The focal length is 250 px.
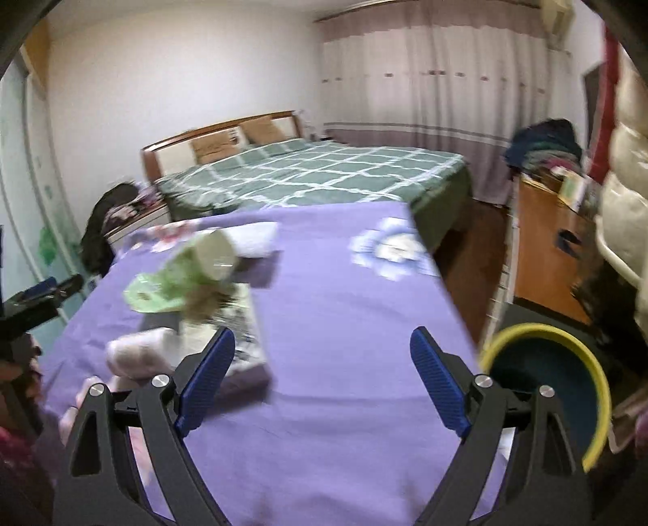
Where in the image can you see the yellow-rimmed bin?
[551, 376]

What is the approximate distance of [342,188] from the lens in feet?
3.660

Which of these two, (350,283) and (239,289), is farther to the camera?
(350,283)

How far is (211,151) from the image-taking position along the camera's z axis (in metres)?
2.039

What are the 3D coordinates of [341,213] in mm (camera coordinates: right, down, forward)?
(33, -88, 424)

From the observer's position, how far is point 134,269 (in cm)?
38.3

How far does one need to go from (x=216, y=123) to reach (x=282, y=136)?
75.7 centimetres

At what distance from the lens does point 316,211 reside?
0.436 meters

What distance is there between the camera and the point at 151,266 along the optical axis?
0.388 m

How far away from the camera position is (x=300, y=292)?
290 millimetres

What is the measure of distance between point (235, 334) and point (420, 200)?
1.058 meters

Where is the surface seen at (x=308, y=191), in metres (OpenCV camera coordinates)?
(-0.063, -0.341, 1.130)

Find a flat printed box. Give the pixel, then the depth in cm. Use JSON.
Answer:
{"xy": [247, 336], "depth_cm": 19.9}

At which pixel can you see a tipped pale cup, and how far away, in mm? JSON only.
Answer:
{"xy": [215, 255], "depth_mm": 232}

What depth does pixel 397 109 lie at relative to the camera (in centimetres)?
246.9

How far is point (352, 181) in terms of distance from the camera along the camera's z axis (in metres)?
1.186

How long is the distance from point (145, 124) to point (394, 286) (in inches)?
99.89

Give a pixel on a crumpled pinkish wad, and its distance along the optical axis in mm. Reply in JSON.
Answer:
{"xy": [138, 352], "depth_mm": 173}

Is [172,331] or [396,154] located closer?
[172,331]

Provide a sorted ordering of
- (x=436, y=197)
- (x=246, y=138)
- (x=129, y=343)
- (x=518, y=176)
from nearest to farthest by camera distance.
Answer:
1. (x=129, y=343)
2. (x=436, y=197)
3. (x=518, y=176)
4. (x=246, y=138)

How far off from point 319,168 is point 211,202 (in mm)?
737
